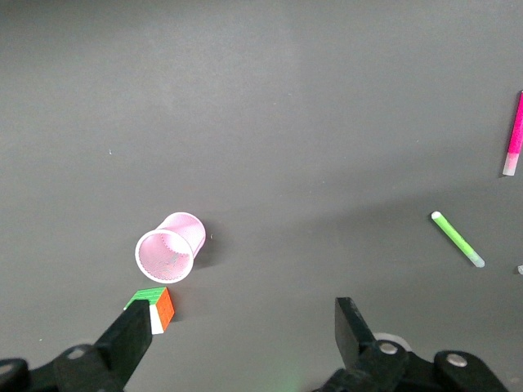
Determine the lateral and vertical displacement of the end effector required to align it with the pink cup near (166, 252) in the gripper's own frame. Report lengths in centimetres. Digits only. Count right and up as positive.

[-15.5, -6.0]

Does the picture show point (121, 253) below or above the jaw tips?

above

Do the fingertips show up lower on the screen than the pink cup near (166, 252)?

yes

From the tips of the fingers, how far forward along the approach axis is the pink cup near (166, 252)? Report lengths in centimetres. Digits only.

36.6

